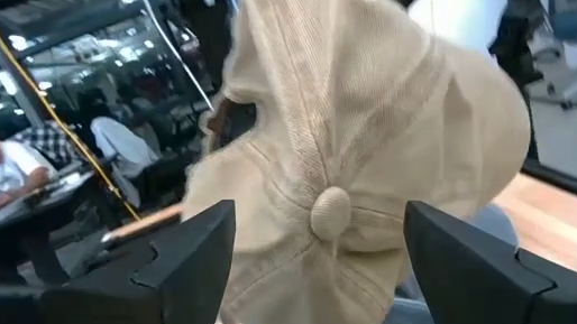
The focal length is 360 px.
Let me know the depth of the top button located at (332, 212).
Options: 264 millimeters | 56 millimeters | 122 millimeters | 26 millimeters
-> 122 millimeters
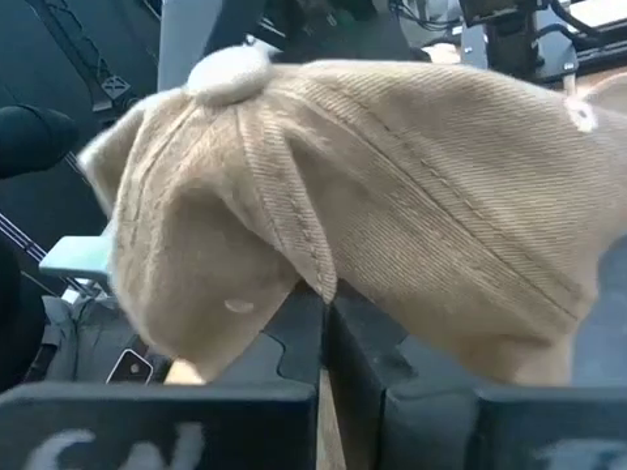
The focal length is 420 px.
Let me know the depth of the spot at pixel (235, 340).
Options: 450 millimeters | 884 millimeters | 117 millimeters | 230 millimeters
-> 117 millimeters
